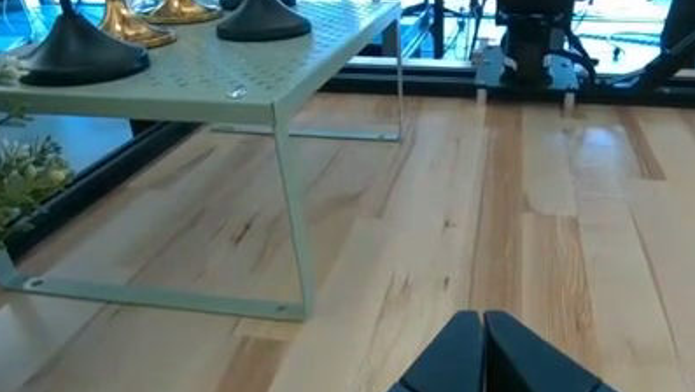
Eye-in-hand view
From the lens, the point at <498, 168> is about 0.55 metres away.
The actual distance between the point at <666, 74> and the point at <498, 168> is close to 0.31 metres.
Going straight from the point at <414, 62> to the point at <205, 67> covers 0.52 metres.
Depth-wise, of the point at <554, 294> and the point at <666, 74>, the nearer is the point at <554, 294>.
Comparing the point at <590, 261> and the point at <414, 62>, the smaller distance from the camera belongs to the point at <590, 261>.
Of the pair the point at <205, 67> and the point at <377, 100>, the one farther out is the point at <377, 100>.
